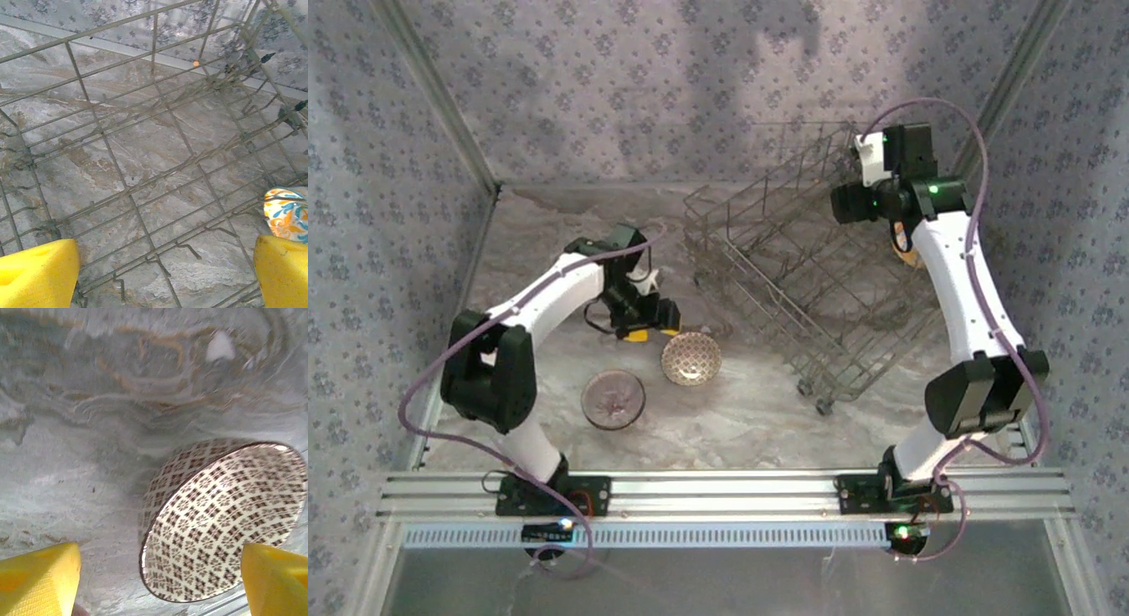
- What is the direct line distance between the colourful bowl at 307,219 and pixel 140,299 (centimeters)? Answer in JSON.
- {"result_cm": 25.3}
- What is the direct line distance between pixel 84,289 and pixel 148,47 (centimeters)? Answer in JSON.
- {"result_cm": 42.5}
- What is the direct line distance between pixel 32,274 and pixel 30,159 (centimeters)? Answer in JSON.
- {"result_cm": 36.8}
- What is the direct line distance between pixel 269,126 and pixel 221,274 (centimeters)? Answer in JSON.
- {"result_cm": 24.0}
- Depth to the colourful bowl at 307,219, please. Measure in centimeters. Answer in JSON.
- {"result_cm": 33.1}
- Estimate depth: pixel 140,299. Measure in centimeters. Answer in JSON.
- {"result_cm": 34.1}
